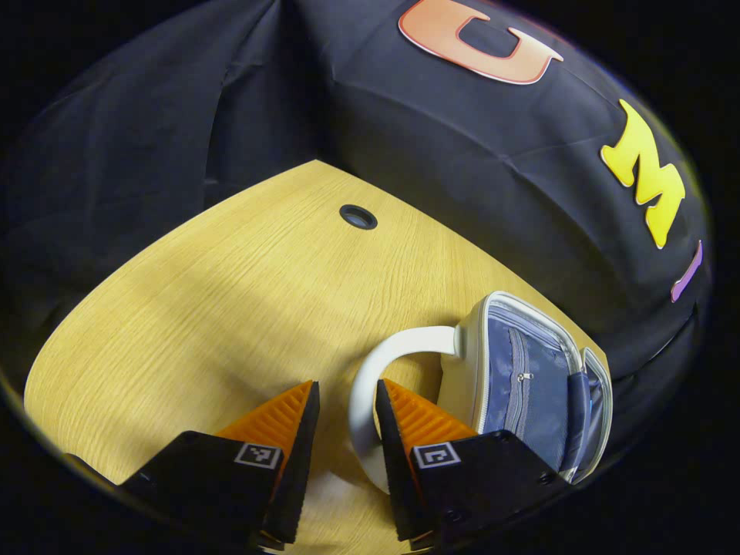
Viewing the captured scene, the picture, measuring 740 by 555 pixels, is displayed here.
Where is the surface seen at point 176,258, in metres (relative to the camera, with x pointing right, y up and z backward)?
(-0.153, 0.018, -0.151)

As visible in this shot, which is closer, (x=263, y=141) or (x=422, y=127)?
(x=422, y=127)

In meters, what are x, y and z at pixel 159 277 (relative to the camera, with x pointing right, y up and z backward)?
(-0.154, 0.001, -0.134)

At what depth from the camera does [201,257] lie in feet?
0.542

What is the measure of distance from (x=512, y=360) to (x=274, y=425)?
0.649ft

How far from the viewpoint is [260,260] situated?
0.195 meters

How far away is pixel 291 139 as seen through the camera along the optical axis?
38.4cm

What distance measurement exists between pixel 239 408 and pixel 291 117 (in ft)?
1.610

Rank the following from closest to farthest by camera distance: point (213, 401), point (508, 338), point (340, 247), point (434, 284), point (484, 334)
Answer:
point (213, 401) → point (484, 334) → point (508, 338) → point (340, 247) → point (434, 284)

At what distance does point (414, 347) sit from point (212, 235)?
19.6cm

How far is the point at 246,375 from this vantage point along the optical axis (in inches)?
5.05

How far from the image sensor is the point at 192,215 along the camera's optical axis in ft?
1.355

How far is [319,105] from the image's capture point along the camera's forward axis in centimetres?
32.8

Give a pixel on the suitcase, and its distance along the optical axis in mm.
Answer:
(523, 378), 176 mm

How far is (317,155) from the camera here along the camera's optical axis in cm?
40.7

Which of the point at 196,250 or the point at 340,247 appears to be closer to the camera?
the point at 196,250

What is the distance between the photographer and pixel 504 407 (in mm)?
147

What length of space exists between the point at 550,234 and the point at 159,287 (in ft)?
1.881

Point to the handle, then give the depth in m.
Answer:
(370,385), 0.126 m
